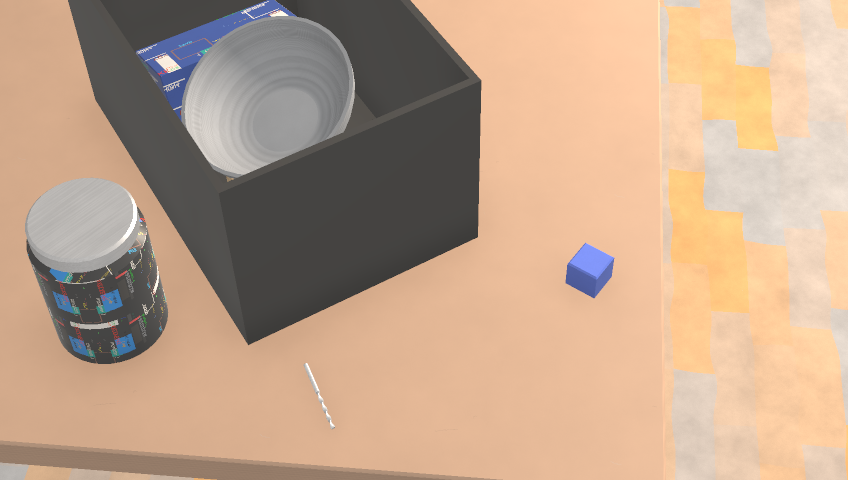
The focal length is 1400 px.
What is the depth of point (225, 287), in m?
1.02
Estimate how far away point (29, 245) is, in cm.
96.4
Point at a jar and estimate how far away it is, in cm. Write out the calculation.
Position in the image: (96, 270)
Edges: (67, 181), (127, 359)
Size in pixels = sqrt((127 - 67)^2 + (359 - 181)^2) = 188 px
Real size: about 13.8 cm
Depth = focal length * real size / size in pixels = 1400 * 13.8 / 188 = 102.8 cm
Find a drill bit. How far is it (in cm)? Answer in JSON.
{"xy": [318, 393], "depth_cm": 100.4}
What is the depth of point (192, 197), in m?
0.99
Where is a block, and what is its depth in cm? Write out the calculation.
Position in the image: (589, 270)
Edges: (570, 260), (608, 280)
Size in pixels = sqrt((608 - 570)^2 + (280 - 260)^2) = 43 px
Real size: about 3.4 cm
Depth = focal length * real size / size in pixels = 1400 * 3.4 / 43 = 110.7 cm
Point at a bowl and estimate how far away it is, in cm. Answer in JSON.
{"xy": [268, 93], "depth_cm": 109.7}
